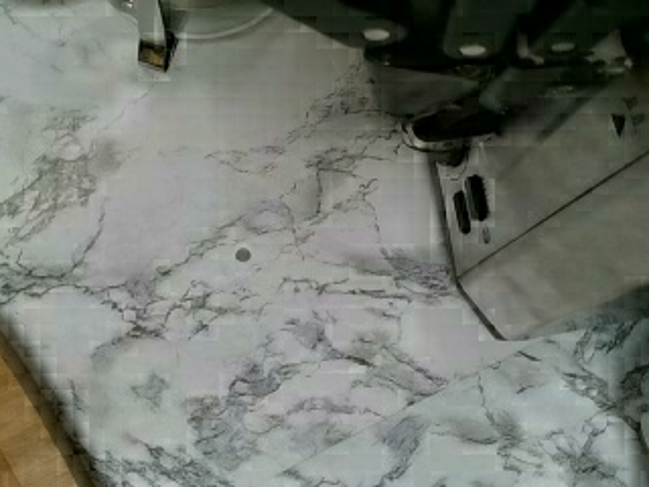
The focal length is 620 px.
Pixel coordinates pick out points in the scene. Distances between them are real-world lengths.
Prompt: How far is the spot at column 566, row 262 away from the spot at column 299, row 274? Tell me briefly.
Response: Best guess: 12.1 centimeters.

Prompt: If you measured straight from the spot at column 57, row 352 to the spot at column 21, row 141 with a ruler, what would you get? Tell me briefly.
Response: Roughly 9.3 centimeters.

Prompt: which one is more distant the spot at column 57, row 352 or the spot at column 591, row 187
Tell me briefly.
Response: The spot at column 57, row 352 is the farther one.

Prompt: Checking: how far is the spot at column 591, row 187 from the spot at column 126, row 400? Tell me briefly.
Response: Straight line: 18.6 centimeters.

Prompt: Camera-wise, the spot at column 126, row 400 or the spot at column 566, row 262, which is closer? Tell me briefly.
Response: The closer one is the spot at column 566, row 262.

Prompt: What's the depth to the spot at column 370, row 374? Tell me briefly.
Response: Approximately 25.9 centimeters.

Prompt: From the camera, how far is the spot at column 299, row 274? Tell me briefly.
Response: Maybe 26.7 centimeters.

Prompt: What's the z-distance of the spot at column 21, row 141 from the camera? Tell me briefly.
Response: The spot at column 21, row 141 sits about 27.0 centimeters away.

